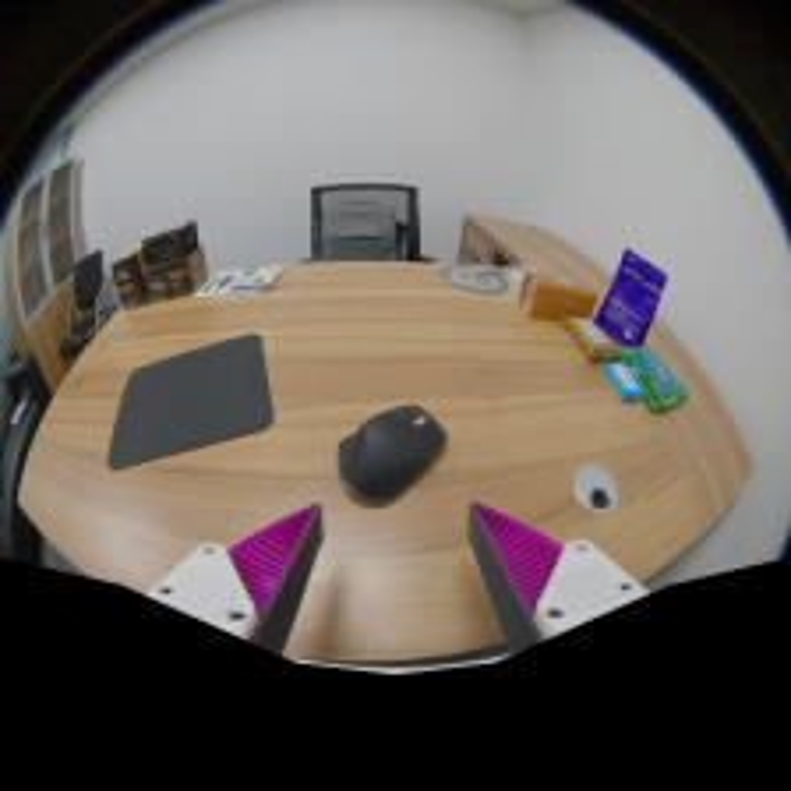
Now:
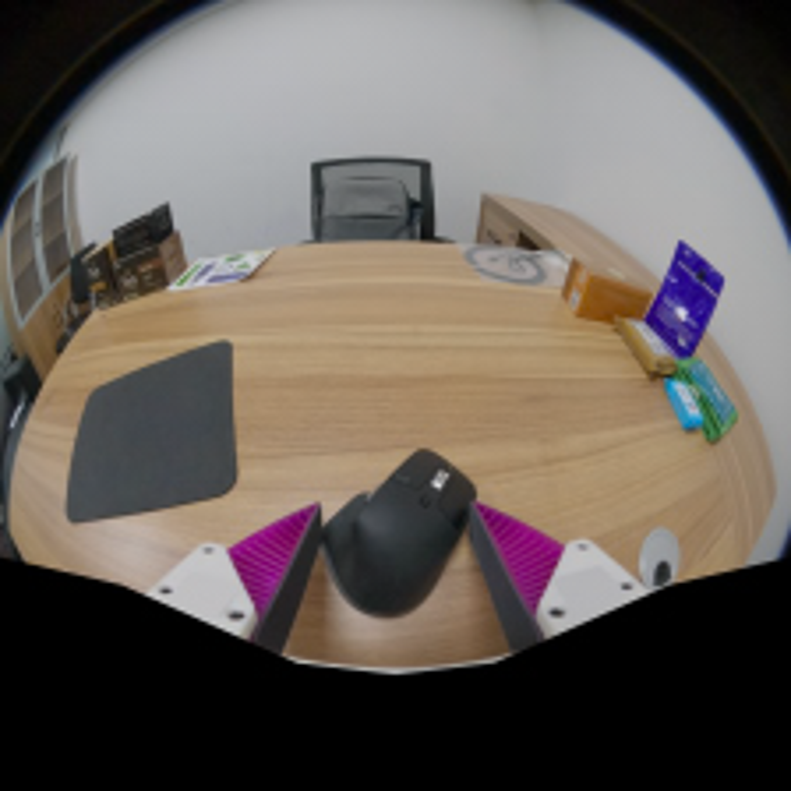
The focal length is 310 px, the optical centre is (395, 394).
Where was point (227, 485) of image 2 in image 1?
[266, 423]
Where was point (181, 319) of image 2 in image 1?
[212, 318]
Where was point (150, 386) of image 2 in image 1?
[192, 365]
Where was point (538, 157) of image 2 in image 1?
[519, 177]
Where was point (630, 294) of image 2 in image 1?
[577, 298]
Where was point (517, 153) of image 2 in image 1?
[499, 175]
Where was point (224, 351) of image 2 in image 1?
[254, 340]
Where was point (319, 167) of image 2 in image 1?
[318, 192]
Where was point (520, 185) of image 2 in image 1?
[501, 205]
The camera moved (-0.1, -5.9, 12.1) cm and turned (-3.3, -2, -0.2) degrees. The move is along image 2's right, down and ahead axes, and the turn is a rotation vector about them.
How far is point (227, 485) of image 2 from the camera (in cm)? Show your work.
Same point in image 1: (266, 423)
Lens distortion: too large to triangulate
Depth by eye ≈ 21.1 cm
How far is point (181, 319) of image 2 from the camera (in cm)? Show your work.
Same point in image 1: (212, 318)
Lens distortion: too large to triangulate
Depth by eye ≈ 37.4 cm
